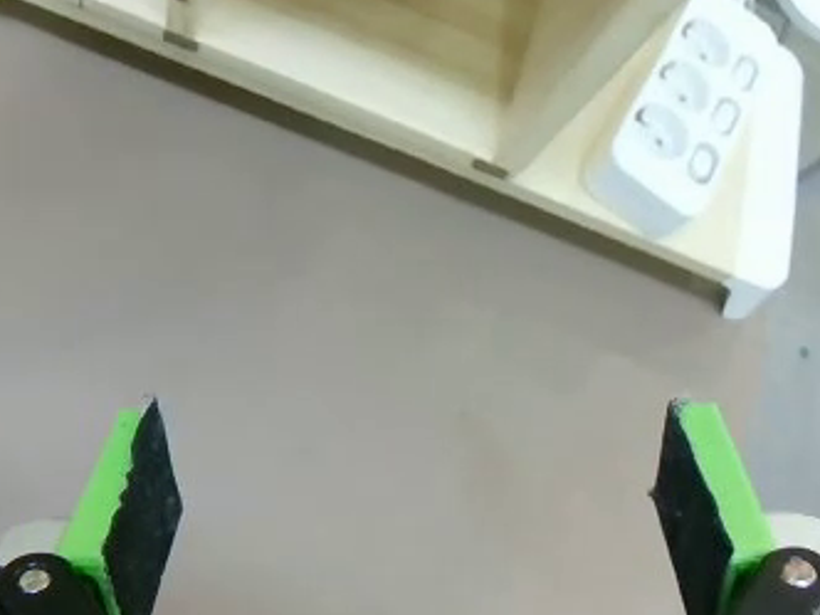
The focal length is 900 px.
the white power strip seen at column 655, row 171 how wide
~70 mm.
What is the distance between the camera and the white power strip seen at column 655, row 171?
~500 mm.
